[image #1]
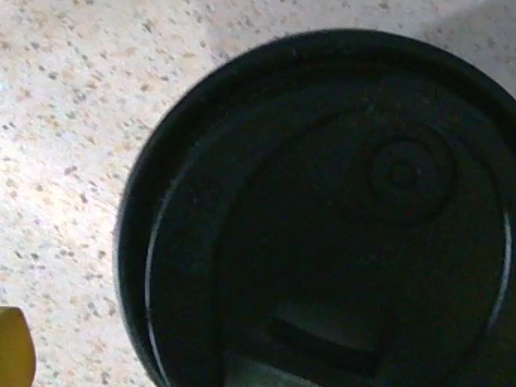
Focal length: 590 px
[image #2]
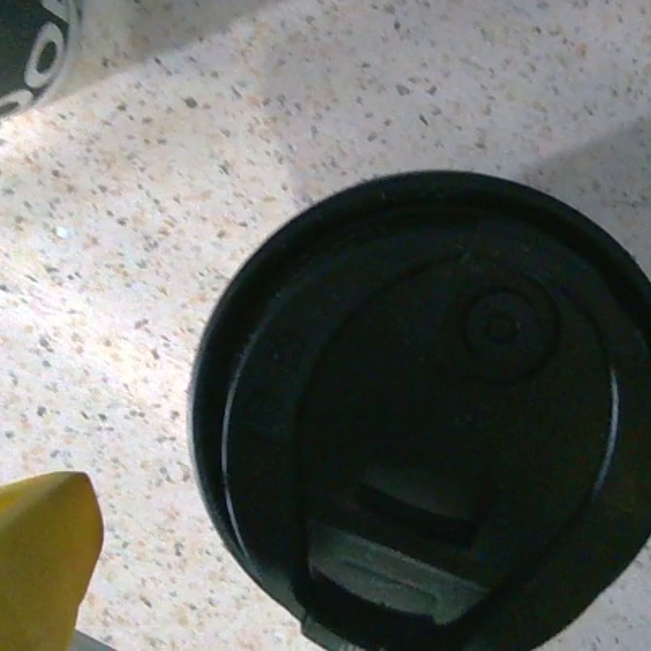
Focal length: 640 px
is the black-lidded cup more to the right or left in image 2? right
